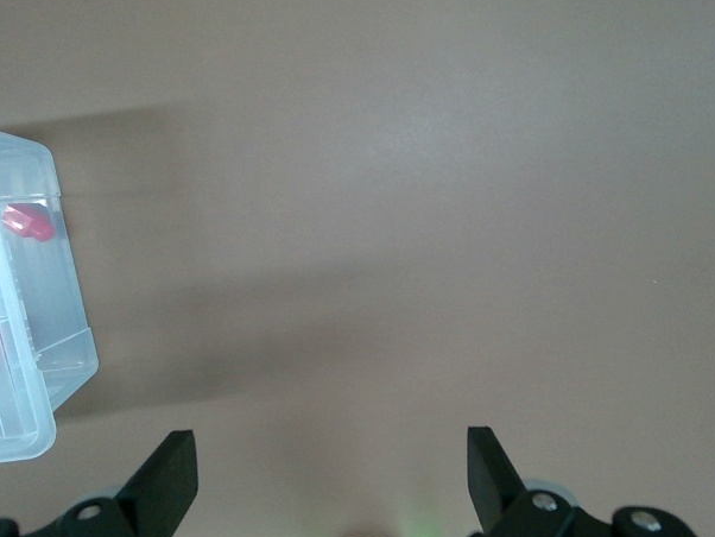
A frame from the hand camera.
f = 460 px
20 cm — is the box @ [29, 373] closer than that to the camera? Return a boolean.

False

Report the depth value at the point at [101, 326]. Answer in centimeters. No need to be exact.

66

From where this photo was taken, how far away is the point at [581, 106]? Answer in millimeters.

606

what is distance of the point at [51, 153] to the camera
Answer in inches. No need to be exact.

25

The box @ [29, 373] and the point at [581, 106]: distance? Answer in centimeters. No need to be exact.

74

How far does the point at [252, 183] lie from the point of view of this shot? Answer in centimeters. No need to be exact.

63

